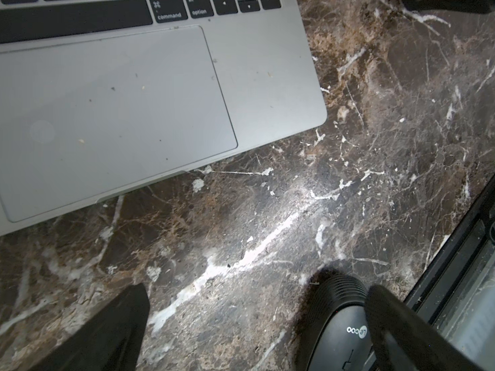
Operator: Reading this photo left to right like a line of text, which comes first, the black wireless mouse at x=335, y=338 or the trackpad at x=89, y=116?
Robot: the trackpad
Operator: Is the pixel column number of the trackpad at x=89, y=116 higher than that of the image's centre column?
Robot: no
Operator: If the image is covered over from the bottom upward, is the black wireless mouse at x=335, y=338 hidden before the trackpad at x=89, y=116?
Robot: yes
